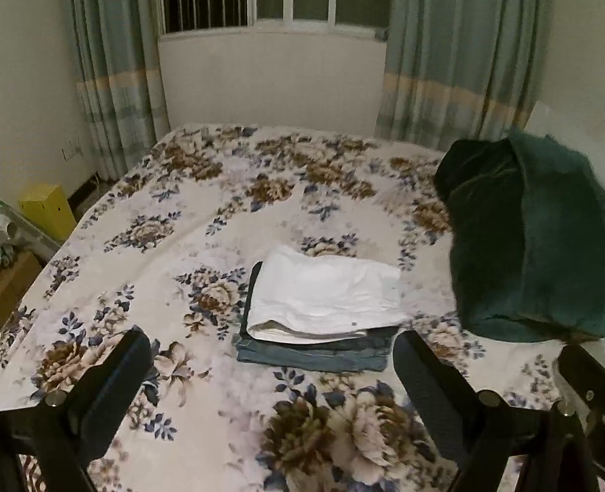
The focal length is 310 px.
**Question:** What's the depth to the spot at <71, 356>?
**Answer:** 59.0 cm

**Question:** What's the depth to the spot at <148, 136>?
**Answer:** 166.2 cm

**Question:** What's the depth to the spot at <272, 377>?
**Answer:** 63.8 cm

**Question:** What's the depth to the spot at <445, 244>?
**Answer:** 98.4 cm

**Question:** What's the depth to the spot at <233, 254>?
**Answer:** 87.9 cm

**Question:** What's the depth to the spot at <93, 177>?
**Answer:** 195.9 cm

